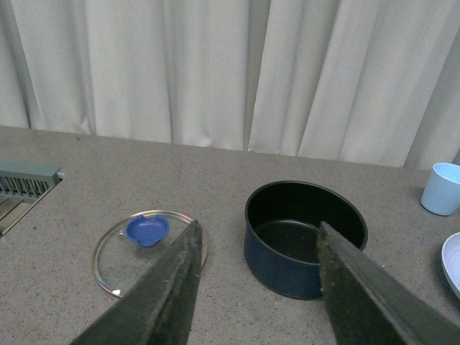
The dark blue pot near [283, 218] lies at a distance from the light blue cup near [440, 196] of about 12.3 inches.
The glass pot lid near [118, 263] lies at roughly 16.5 inches from the camera.
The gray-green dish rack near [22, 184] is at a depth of 23.8 inches.
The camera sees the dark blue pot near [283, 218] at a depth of 19.8 inches.
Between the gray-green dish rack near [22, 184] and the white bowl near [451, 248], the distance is 32.2 inches.
